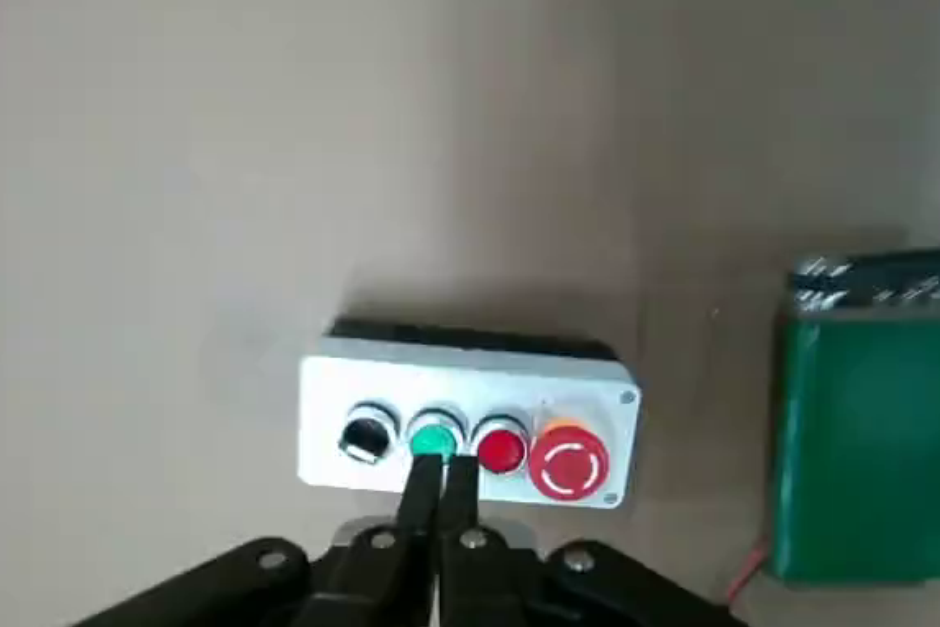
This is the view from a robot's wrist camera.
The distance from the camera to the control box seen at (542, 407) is 32.0 cm.
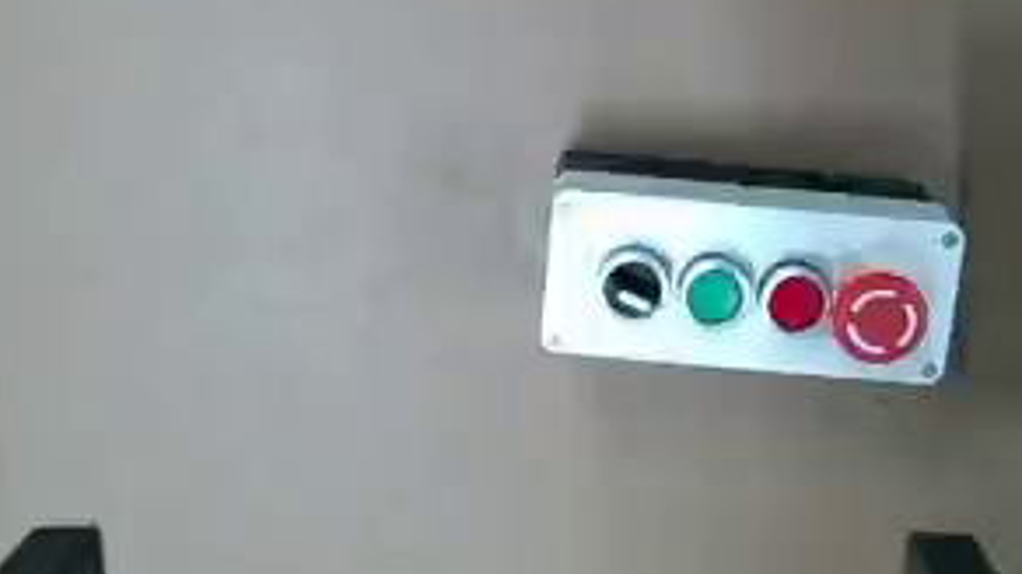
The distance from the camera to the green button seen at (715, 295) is 55.2 cm.
